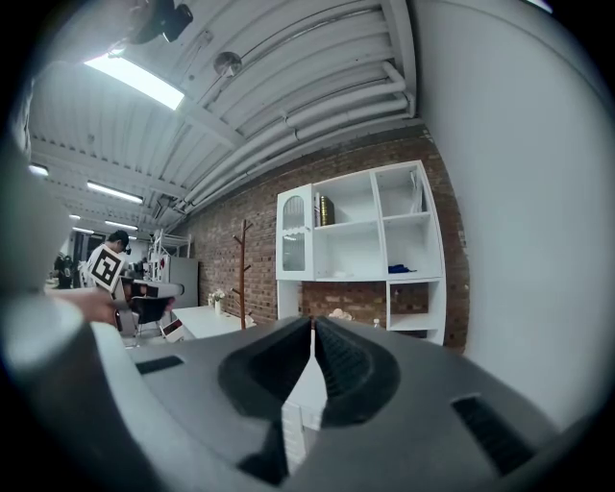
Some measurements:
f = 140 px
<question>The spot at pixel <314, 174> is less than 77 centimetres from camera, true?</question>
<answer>no</answer>
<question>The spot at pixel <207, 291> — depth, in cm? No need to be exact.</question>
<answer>about 207 centimetres</answer>
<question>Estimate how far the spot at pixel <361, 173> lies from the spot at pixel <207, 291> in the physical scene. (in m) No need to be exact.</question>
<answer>about 2.69 metres</answer>
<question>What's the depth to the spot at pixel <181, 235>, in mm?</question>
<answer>about 3137 millimetres</answer>
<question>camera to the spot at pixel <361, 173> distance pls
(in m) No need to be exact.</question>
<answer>about 0.82 metres</answer>
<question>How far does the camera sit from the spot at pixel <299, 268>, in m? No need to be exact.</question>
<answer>about 0.92 metres</answer>
